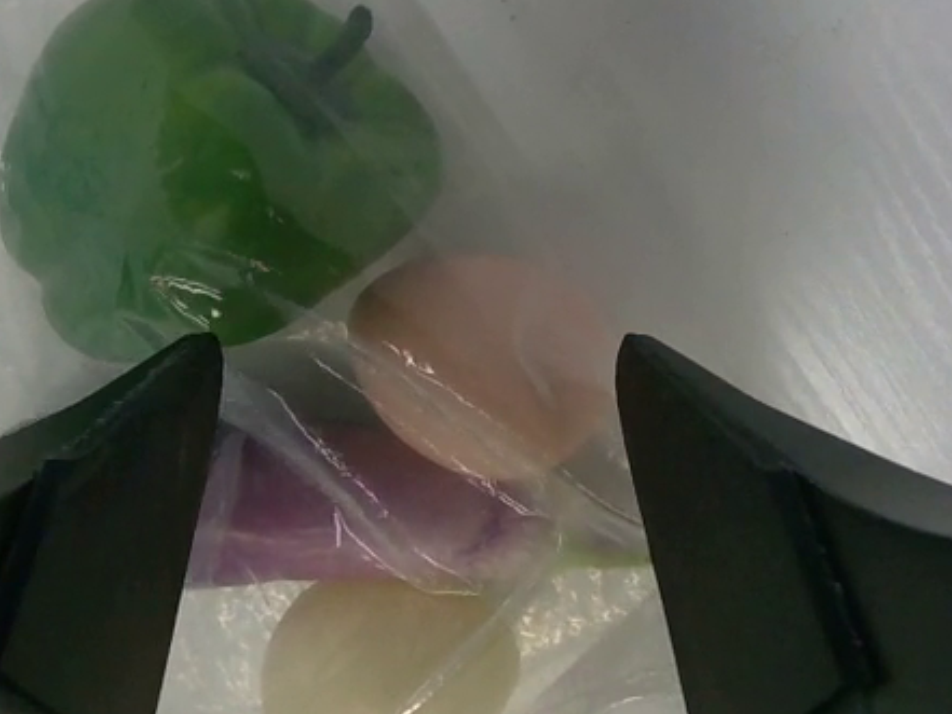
How far ahead, along the approach direction, is the green pepper at column 212, row 160 from the gripper fingers?
0.024 meters
Should the hand be moved left or right to match up with the green pepper at column 212, row 160?
Left
